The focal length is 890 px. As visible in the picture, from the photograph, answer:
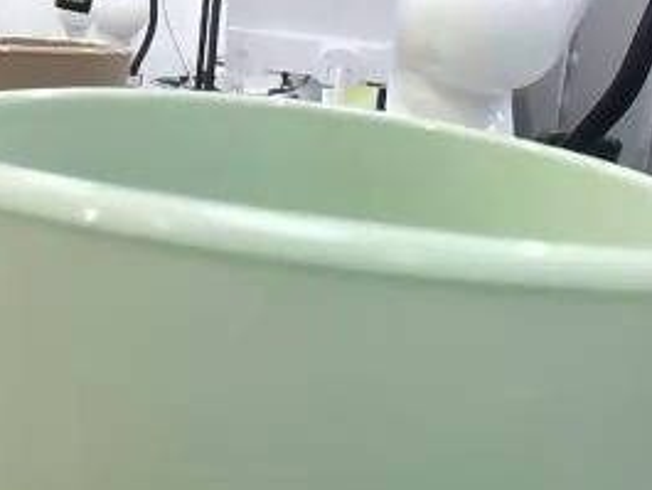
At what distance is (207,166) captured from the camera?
11.6 cm

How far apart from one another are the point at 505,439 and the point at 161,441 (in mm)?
21

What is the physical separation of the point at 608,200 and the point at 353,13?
7.223 ft

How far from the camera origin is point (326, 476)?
5.3 cm

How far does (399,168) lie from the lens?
117 millimetres

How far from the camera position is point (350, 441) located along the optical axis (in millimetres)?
52

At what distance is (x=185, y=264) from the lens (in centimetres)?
4.9

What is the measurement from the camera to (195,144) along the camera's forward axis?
115 millimetres

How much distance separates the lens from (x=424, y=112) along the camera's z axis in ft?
2.274

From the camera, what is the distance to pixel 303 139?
11.8 cm

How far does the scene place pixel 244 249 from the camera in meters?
0.048

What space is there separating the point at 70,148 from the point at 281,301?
0.208 ft

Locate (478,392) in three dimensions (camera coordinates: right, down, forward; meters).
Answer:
(0.009, 0.009, 0.053)

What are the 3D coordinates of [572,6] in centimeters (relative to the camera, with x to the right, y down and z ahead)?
(17.5, -17.3, 60.9)

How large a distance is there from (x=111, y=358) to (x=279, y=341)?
10 mm

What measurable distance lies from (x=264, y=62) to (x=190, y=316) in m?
2.309

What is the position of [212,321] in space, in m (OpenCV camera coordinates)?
(-0.006, 0.004, 0.049)

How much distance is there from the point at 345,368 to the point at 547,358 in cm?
1.3
